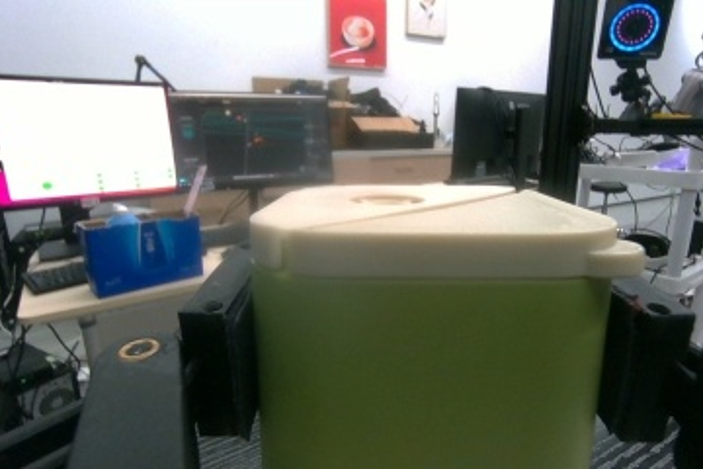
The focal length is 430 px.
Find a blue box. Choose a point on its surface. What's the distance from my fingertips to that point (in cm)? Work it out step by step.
Where the fingertips would meet: pixel (406, 263), depth ~ 11.4 cm
Blue box: pixel (143, 253), depth ~ 100.4 cm
Forward = object depth - fingertip depth = 100.4 - 11.4 = 89.0 cm
Right of the fingertips ~ -54.8 cm
Down from the fingertips ~ 3.4 cm
Total distance = sqrt(forward**2 + right**2 + down**2) = sqrt(89.0**2 + (-54.8)**2 + 3.4**2) = 104.6 cm
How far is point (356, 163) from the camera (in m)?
2.633
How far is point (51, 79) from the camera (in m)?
1.174
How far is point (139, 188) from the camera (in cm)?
133.6
